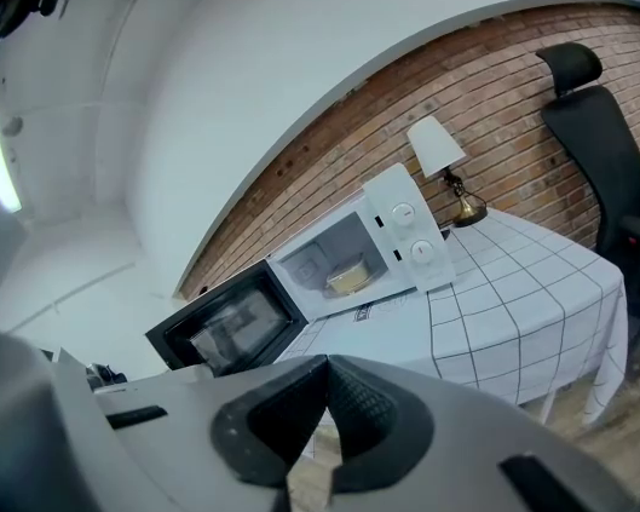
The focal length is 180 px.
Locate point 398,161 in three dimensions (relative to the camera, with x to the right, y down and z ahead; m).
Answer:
(0.315, -0.388, 0.669)

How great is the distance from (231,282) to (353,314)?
0.32 meters

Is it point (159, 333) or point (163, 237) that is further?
point (163, 237)

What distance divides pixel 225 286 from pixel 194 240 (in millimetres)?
1130

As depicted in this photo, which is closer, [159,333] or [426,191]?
[159,333]

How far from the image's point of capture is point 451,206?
2.064 ft

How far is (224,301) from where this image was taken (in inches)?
15.70

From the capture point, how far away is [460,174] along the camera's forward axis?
577 mm

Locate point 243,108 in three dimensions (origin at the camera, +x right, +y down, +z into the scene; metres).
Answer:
(-0.361, -0.702, 0.709)

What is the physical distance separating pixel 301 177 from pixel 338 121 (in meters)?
0.31

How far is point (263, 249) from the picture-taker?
1.16 meters

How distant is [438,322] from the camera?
0.830ft

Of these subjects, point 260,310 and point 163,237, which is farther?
point 163,237

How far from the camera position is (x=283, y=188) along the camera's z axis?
941 millimetres

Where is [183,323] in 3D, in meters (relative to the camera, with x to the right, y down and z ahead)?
(-0.290, 0.138, 0.319)

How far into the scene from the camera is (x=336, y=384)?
3.35 inches

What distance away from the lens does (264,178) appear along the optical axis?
97.1 cm

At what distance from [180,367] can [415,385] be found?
16.66 inches

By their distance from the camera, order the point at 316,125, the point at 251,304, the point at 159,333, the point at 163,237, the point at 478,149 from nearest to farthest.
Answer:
the point at 159,333 < the point at 251,304 < the point at 478,149 < the point at 316,125 < the point at 163,237

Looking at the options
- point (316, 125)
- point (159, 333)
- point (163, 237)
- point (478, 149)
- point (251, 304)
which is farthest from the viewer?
point (163, 237)

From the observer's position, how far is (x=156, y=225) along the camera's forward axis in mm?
1466

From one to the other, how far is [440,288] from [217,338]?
0.50 m

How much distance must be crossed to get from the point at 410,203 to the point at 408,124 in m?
0.57
